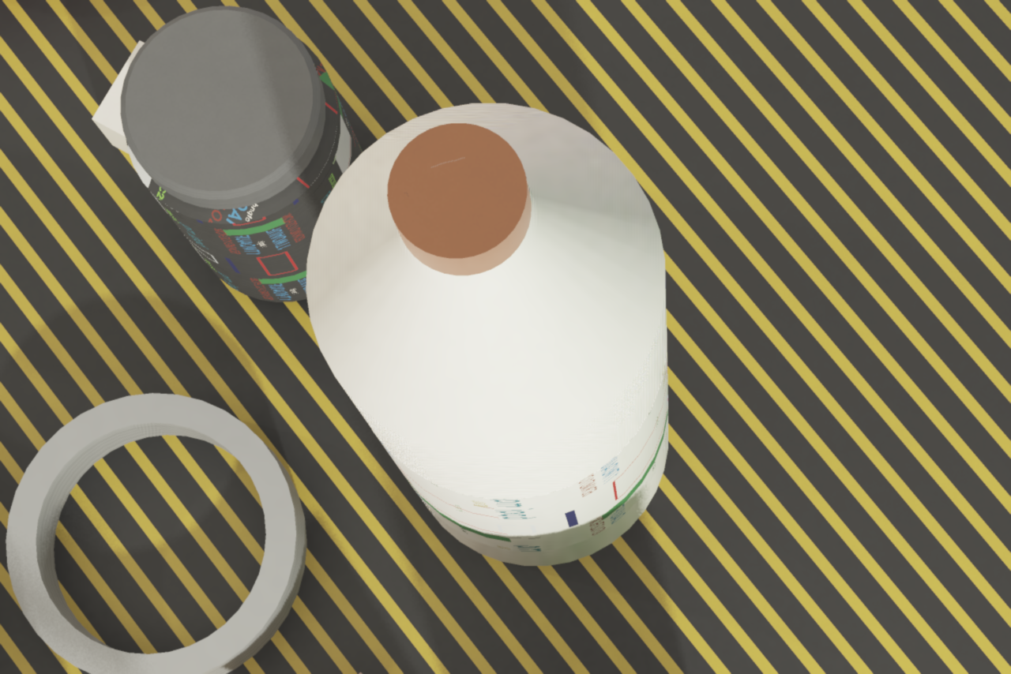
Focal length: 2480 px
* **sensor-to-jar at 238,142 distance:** 72.2 cm
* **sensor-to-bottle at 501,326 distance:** 56.0 cm
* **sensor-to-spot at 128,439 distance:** 83.5 cm
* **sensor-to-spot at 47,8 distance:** 87.5 cm
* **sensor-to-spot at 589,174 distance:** 58.6 cm
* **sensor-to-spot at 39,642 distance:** 82.8 cm
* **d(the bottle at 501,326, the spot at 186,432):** 29.2 cm
